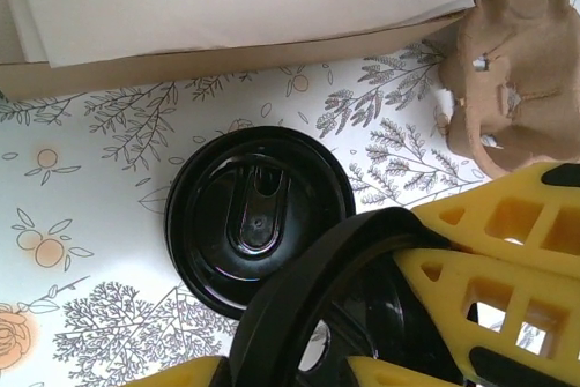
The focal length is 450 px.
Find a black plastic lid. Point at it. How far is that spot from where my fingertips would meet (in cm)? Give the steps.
Where the fingertips would meet: at (286, 376), depth ≈ 9.4 cm
Black plastic lid: at (259, 193), depth ≈ 21.6 cm
Forward = object depth - fingertip depth = 21.6 - 9.4 = 12.2 cm
Right of the fingertips ≈ -1.1 cm
Down from the fingertips ≈ -4.3 cm
Total distance = sqrt(forward^2 + right^2 + down^2) = sqrt(12.2^2 + (-1.1)^2 + (-4.3)^2) = 13.0 cm
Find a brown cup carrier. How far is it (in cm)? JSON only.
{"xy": [521, 73], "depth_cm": 29.1}
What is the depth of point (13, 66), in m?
0.15
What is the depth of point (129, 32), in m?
0.16
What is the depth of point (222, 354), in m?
0.23
